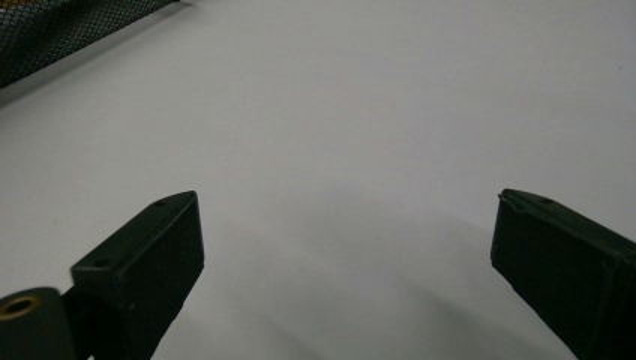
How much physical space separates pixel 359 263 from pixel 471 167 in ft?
0.250

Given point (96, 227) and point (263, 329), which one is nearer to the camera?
point (263, 329)

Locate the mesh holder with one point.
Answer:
(60, 26)

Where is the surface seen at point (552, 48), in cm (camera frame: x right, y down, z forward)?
(15.9, -8.9, 21.9)

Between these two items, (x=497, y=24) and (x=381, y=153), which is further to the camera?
(x=497, y=24)

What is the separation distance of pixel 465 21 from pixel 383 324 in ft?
0.787

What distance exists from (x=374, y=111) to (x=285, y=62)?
0.278 ft

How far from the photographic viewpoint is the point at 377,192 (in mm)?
154

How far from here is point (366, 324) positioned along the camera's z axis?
0.117 meters

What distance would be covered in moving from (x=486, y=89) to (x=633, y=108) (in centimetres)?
7.4

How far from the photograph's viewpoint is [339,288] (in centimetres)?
12.6

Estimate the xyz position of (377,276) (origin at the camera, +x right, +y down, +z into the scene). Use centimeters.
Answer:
(2.4, 3.8, 12.8)

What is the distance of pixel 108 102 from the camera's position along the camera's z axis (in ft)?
0.725

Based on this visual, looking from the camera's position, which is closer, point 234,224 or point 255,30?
point 234,224

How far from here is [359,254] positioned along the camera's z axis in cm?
13.5

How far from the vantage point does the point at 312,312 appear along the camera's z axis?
0.121 meters

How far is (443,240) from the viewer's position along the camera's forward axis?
5.36 inches

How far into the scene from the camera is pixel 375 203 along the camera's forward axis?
15.0cm
